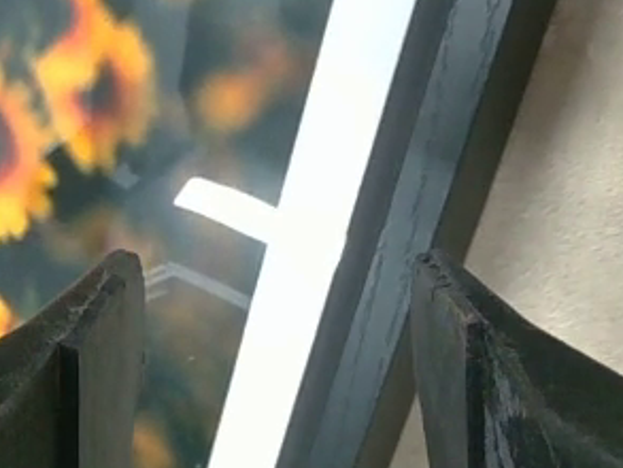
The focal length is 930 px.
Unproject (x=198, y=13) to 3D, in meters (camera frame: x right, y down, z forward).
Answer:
(-0.028, -0.055, 0.225)

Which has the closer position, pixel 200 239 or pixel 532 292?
pixel 532 292

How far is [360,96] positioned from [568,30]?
48 mm

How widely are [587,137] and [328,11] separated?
63mm

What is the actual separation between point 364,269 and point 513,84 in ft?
0.176

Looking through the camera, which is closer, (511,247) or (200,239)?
(511,247)

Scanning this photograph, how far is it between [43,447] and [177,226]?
0.160 meters

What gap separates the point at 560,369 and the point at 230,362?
159 millimetres

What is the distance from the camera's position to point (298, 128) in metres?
0.218

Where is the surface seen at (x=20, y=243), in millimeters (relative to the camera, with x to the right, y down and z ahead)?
(-89, 3, 281)

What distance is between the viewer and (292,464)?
238 millimetres

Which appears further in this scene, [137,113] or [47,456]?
[137,113]

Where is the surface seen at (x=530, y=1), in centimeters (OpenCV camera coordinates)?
(4.2, -4.5, 17.5)

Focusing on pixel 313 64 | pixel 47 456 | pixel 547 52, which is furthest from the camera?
pixel 313 64

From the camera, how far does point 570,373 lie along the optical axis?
3.75 inches

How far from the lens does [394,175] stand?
20.0 centimetres

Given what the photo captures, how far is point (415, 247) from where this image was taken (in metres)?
0.194

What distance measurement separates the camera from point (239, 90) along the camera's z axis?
0.225 meters

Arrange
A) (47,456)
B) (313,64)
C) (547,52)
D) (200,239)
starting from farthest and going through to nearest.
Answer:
(200,239), (313,64), (547,52), (47,456)

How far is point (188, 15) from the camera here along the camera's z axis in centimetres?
22.7

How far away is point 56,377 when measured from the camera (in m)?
0.095

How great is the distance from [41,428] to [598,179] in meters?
0.131

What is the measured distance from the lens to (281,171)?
0.224 meters
